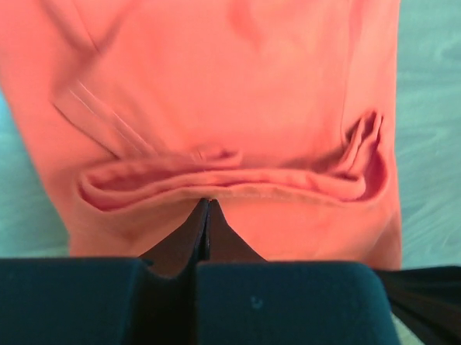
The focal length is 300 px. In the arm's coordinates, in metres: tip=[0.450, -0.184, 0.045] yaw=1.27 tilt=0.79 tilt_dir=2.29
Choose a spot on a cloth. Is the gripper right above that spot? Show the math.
Cloth: pixel (161, 94)
Going straight down, the gripper lands at: (202, 197)
Offset right in the picture ~ -0.016 m
Offset up in the picture ~ 0.051 m
Picture right, in the arm's axes = (cos(yaw), sin(yaw)) = (cos(1.27), sin(1.27)) = (0.296, 0.955)
Picture up, in the arm's axes = (-sin(yaw), cos(yaw)) = (-0.955, 0.296)
Move = offset right * picture right + offset up * picture up = -0.016 * (0.296, 0.955) + 0.051 * (-0.955, 0.296) = (-0.053, 0.000) m
New position = tip + move = (0.450, -0.184) + (-0.053, 0.000) = (0.397, -0.184) m
Length of the move = sqrt((-0.053)**2 + 0.000**2) = 0.053 m
Lined up (within 0.02 m)? 0.053 >= 0.02, so no
